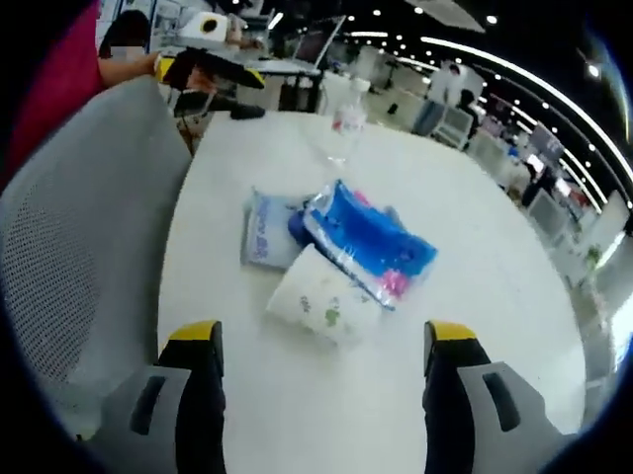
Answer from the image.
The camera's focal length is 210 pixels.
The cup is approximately 5.2 cm in width.
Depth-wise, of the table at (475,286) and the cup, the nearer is the cup.
